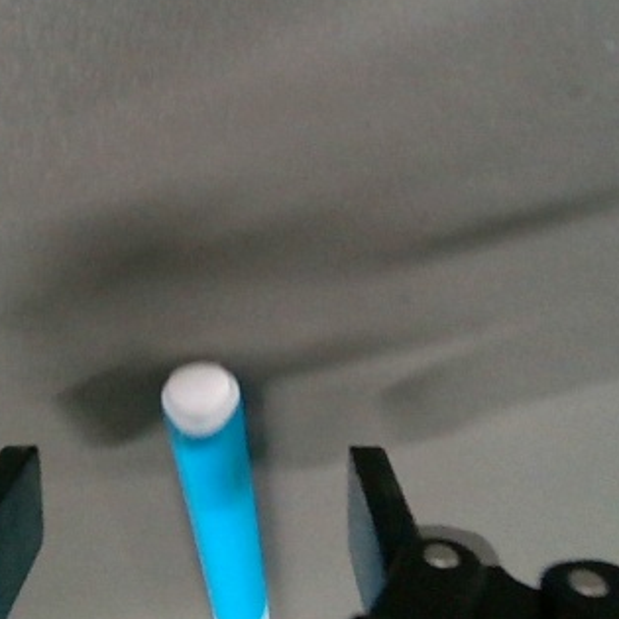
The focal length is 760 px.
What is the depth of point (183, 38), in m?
0.104
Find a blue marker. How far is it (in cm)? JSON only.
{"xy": [203, 405], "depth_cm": 14.1}
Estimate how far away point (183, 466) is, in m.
0.150
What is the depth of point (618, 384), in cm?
15.6
